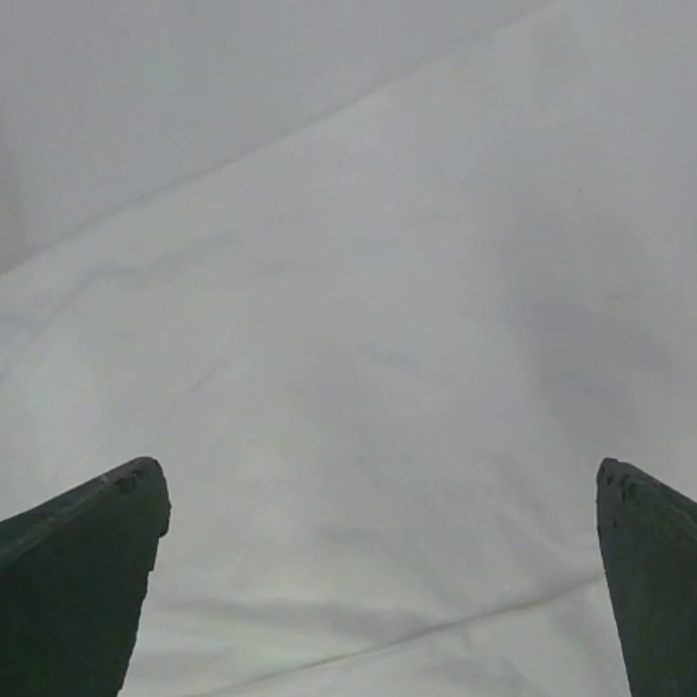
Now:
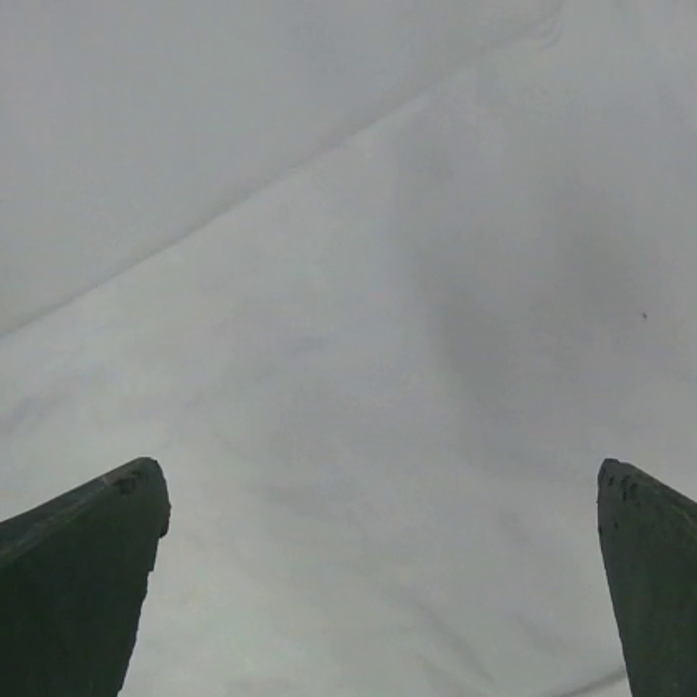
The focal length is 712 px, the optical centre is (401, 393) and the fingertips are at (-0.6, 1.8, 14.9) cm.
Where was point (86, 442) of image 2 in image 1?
[213, 297]
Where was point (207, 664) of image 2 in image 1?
[296, 508]
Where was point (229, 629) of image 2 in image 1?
[320, 477]
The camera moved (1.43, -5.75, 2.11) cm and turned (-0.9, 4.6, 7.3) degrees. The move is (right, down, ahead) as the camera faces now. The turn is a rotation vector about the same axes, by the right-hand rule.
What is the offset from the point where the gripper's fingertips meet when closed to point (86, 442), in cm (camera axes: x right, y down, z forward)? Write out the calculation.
Match in image 1: (213, 297)
Lens distortion: small
With the camera's turn undone = (213, 297) rotated by (0.9, -4.6, -7.3) degrees = (138, 312)
Disparity in y = 312 - 442 = -130 px
Pixels from centre = 312 - 393 = -81 px
Depth = (focal length · move down - pixels from centre · move ahead) / disparity = (712 · (-5.75) - (-81) · 2.11) / (-130) = (-4094 - (-170.91)) / (-130) = -3923.09 / (-130) = 30.2 cm
Right of the camera = (x - centre x) · depth / focal length = (86 - 401) · 30.2 / 712 = -13.4 cm
Down from the camera = (y - centre y) · depth / focal length = (442 - 393) · 30.2 / 712 = 2.1 cm
Offset = (right, down, depth) - fingertips = (-13.4, 2.1, 30.2) - (-0.6, 1.8, 14.9) = (-12.8, 0.3, 15.3) cm
Is that point where the fingertips would close? no
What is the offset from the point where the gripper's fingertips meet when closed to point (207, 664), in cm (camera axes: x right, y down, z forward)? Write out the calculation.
Match in image 1: (296, 508)
Lens distortion: small
With the camera's turn undone = (296, 508) rotated by (0.9, -4.6, -7.3) degrees = (252, 514)
Disparity in y = 514 - 664 = -150 px
Pixels from centre = 514 - 393 = 121 px
Depth = (focal length · move down - pixels from centre · move ahead) / disparity = (712 · (-5.75) - 121 · 2.11) / (-150) = (-4094 - 255.31) / (-150) = -4349.31 / (-150) = 29.0 cm
Right of the camera = (x - centre x) · depth / focal length = (207 - 401) · 29.0 / 712 = -7.9 cm
Down from the camera = (y - centre y) · depth / focal length = (664 - 393) · 29.0 / 712 = 11.0 cm
Offset = (right, down, depth) - fingertips = (-7.9, 11.0, 29.0) - (-0.6, 1.8, 14.9) = (-7.3, 9.2, 14.1) cm
Is that point where the fingertips would close? no
